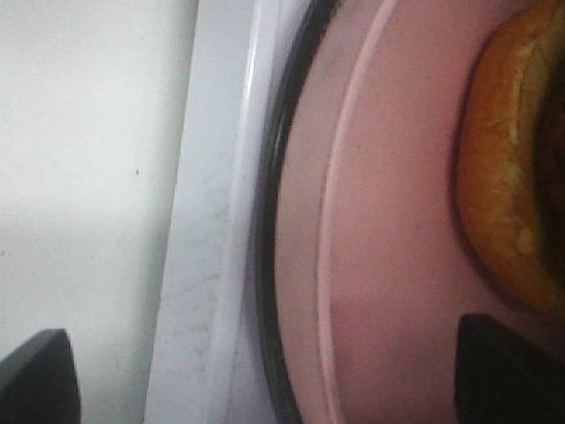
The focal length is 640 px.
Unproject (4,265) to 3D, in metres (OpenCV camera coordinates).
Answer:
(-0.074, 0.014, 0.168)

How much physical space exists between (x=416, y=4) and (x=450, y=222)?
0.214 feet

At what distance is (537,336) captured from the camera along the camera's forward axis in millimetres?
226

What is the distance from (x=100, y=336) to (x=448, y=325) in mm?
106

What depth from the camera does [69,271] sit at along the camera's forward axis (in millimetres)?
179

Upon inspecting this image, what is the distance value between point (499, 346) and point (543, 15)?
0.353 ft

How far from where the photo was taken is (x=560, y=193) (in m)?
0.17

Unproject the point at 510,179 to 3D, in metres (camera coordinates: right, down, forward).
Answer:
(0.061, -0.009, 0.175)

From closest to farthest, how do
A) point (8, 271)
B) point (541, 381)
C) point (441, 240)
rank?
1. point (541, 381)
2. point (8, 271)
3. point (441, 240)

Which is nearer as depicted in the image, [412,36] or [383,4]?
[383,4]

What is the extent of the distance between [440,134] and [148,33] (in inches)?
3.58

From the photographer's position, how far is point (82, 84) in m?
0.18

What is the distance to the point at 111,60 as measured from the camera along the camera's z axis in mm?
180

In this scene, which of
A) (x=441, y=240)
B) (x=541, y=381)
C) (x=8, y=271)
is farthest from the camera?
(x=441, y=240)

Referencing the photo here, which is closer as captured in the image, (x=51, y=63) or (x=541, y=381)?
(x=541, y=381)

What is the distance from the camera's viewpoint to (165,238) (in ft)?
0.65

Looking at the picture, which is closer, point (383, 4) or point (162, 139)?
point (383, 4)

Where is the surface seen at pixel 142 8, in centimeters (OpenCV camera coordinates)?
(-4.1, -5.9, 18.4)

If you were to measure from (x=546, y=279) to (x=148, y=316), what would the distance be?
11.8 centimetres

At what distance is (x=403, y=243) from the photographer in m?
0.19

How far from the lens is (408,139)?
7.18 inches

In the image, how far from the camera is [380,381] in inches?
7.34
